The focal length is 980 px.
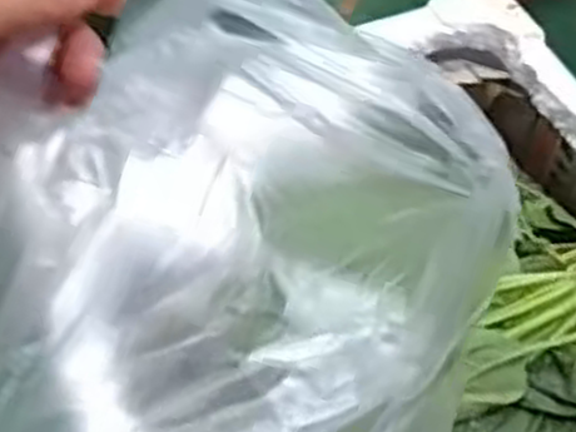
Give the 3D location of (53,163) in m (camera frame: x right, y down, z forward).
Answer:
(-0.096, -0.022, 0.399)

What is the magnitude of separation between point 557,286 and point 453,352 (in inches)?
7.59

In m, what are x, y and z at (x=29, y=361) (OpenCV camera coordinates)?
(-0.111, 0.062, 0.426)

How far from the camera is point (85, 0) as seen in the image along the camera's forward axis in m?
0.326

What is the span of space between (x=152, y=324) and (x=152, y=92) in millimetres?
164

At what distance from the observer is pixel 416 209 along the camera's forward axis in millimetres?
485

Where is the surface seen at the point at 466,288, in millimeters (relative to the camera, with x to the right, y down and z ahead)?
(87, 35, 486)

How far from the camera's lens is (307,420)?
17.88 inches

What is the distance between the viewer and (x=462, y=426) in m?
0.593

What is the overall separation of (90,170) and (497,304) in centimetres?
33.0

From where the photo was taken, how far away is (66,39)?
33.7 cm

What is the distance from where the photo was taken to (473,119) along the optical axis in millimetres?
426

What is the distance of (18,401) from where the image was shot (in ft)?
1.386

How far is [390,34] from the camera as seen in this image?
0.824m

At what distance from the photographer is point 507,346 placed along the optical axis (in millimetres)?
618
